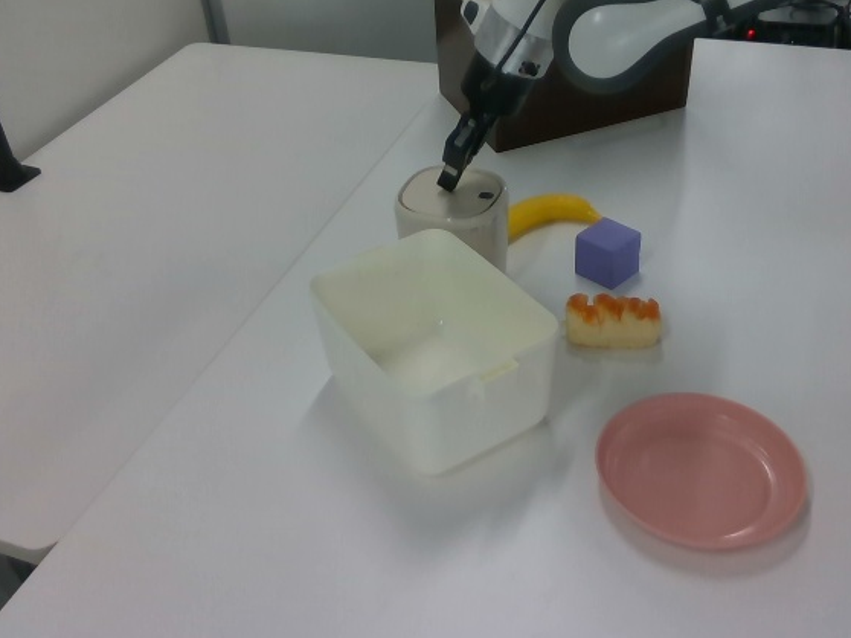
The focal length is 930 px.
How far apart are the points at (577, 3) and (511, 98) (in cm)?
17.0
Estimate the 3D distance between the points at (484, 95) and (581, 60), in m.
0.171
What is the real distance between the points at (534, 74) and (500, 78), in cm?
3.8
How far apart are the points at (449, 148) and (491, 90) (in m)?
0.081
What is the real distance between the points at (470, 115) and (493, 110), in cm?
2.7
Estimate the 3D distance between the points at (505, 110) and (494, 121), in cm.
5.1
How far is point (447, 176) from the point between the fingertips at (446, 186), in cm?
2.6
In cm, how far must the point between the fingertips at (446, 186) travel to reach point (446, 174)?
2.7
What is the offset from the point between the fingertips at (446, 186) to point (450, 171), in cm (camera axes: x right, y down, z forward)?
0.5, -1.6, -2.6
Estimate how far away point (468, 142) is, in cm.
106.7
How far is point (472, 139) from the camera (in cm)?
105.9
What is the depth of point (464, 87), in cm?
104.0
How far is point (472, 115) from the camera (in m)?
1.038
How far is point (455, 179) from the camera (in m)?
1.119
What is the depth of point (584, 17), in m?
0.859
